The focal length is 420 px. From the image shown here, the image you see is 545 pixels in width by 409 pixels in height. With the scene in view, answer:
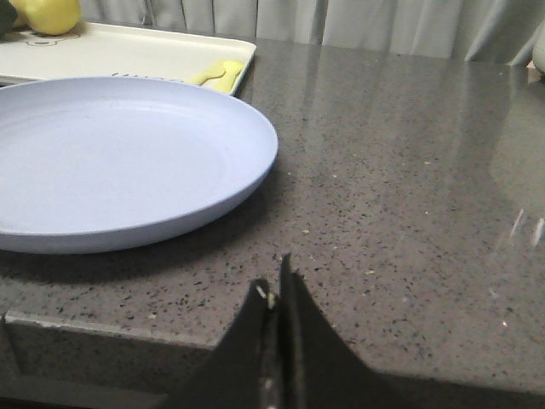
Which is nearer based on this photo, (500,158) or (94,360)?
(94,360)

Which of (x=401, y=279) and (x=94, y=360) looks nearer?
(x=94, y=360)

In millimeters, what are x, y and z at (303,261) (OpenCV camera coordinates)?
(18, 36, 225)

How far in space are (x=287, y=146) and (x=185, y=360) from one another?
8.27 inches

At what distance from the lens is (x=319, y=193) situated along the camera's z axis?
0.942 feet

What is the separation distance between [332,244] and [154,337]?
0.11 metres

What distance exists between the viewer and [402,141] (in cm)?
37.9

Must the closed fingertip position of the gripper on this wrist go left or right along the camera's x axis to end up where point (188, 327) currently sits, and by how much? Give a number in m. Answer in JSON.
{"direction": "left", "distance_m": 0.038}

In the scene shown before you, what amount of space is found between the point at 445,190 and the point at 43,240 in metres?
0.26

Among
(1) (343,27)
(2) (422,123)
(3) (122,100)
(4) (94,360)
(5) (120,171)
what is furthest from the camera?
(1) (343,27)

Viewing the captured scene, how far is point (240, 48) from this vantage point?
1.967 ft

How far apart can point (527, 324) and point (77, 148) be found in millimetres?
298

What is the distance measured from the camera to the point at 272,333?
3.51 inches

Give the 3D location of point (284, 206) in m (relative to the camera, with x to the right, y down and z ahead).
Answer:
(0.010, 0.008, 0.269)

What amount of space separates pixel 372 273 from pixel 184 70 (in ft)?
1.21

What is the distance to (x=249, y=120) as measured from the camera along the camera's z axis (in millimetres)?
321

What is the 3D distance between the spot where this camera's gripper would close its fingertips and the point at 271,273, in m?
0.10

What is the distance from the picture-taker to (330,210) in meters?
0.27

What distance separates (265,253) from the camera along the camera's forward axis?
8.96 inches

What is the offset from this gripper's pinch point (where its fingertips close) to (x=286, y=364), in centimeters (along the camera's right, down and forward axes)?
(0.1, 0.4, -2.6)

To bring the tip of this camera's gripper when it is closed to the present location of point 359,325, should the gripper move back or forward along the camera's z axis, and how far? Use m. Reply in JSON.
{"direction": "forward", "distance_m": 0.074}

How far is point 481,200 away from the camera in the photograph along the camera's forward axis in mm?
299

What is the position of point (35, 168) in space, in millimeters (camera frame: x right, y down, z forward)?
(-154, -17, 279)

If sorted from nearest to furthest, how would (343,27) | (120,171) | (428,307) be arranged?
(428,307) < (120,171) < (343,27)

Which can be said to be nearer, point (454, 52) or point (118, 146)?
point (118, 146)

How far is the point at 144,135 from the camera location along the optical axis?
1.086ft

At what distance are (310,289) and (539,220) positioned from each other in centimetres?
18.0
